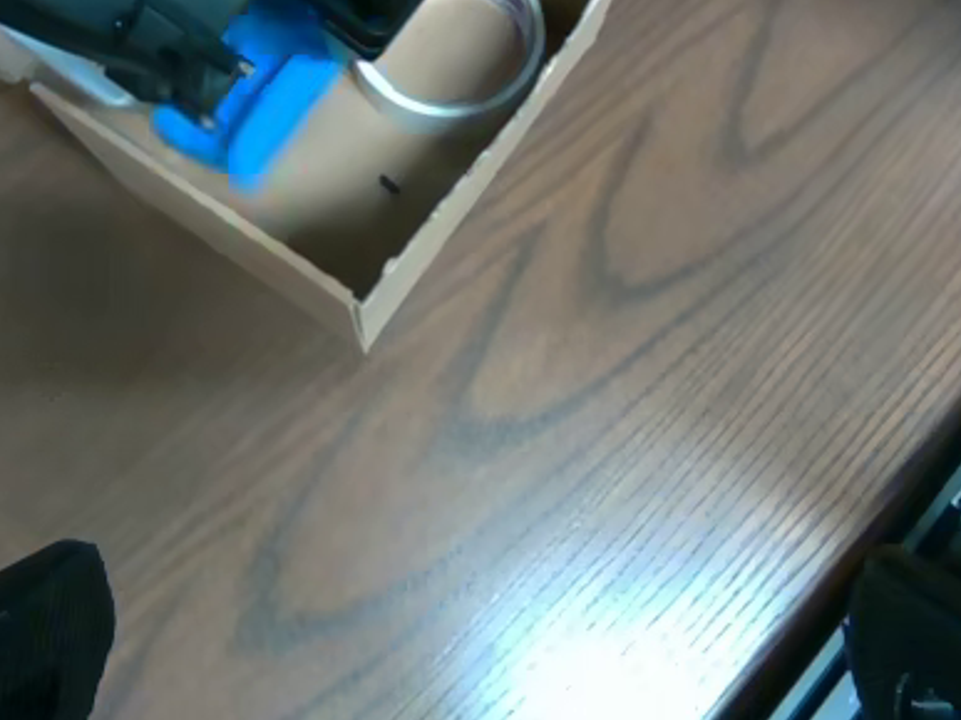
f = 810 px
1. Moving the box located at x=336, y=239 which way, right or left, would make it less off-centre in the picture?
right
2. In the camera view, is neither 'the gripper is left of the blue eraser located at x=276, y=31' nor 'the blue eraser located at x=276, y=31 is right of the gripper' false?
no
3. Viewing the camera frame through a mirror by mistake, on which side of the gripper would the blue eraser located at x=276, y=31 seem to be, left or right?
right
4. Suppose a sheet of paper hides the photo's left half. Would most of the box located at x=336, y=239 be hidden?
yes
